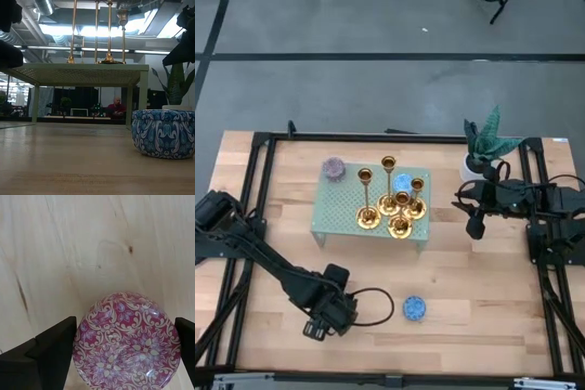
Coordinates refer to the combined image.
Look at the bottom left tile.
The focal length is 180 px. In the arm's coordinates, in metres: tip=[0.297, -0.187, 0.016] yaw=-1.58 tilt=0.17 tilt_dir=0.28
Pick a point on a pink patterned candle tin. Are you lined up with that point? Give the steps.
Pink patterned candle tin: pixel (127, 340)
Where the gripper would land: (124, 324)
Gap right in the image ≈ 0.000 m
Gap up in the image ≈ -0.002 m
Image right, in the arm's axes = (cos(yaw), sin(yaw)) = (cos(-1.58), sin(-1.58)) = (-0.009, -1.000)
Image up, in the arm's axes = (-sin(yaw), cos(yaw)) = (1.000, -0.009)
Move = gap right · image right + gap up · image up = 0.000 · (-0.009, -1.000) + (-0.002) · (1.000, -0.009) = (-0.002, 0.000) m
Target = tip + move = (0.297, -0.187) + (-0.002, 0.000) = (0.295, -0.187) m
Distance to move = √((-0.002)² + 0.000²) = 0.002 m
Lined up (within 0.02 m)? 0.002 < 0.02, so yes
